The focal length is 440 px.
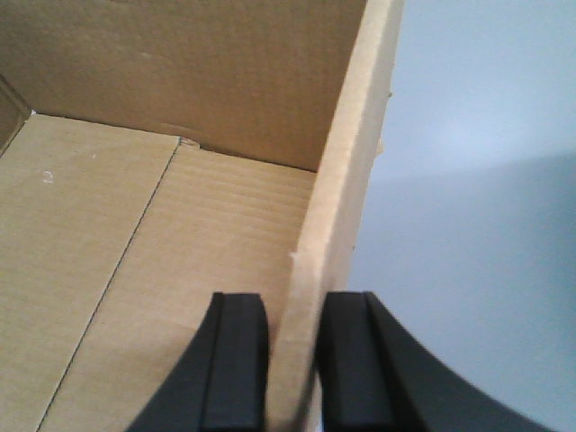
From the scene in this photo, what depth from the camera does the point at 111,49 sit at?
0.279 meters

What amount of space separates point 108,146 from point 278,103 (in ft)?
0.532

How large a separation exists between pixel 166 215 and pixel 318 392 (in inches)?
9.24

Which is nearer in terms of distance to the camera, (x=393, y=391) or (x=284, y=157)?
(x=393, y=391)

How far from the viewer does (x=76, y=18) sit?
0.264 m

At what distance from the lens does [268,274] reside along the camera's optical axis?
29.3 centimetres

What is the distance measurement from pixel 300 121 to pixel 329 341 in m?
0.207

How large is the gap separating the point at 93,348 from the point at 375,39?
0.258 m

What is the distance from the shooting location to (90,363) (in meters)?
0.279

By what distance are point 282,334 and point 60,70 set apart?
304 millimetres

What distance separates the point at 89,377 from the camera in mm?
275

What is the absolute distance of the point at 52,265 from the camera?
31.2 cm

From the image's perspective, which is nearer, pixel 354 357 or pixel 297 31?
pixel 354 357

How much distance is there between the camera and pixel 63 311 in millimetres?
295

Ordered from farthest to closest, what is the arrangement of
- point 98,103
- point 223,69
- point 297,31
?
point 98,103, point 223,69, point 297,31

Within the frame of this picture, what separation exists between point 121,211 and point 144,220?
18mm

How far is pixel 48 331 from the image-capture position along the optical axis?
0.291 metres

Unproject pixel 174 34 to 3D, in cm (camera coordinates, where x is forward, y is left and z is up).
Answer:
(25.0, 6.3, 9.3)

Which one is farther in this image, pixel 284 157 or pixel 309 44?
pixel 284 157

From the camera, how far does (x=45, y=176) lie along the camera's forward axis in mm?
349

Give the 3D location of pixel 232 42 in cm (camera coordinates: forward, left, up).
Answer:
(24.2, 3.0, 8.6)

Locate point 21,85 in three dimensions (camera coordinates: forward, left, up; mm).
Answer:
(350, 207, 90)

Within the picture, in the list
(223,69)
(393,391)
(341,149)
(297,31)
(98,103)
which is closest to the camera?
(393,391)
